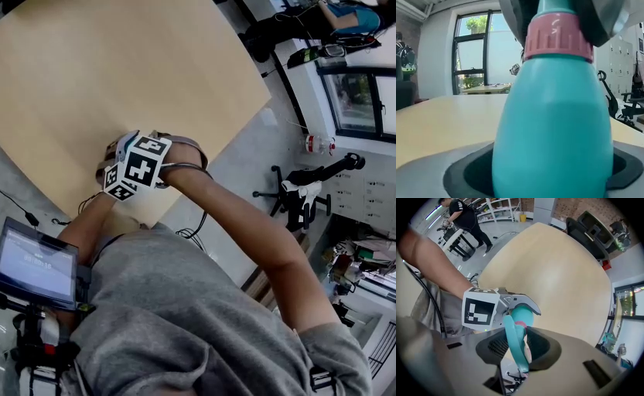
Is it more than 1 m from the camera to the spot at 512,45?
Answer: yes
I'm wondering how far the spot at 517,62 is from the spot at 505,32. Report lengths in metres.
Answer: 0.80 m
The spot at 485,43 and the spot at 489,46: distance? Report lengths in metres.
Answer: 0.13 m
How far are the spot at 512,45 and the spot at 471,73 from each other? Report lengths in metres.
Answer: 1.22 m
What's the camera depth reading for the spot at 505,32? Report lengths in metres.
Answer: 2.11 m
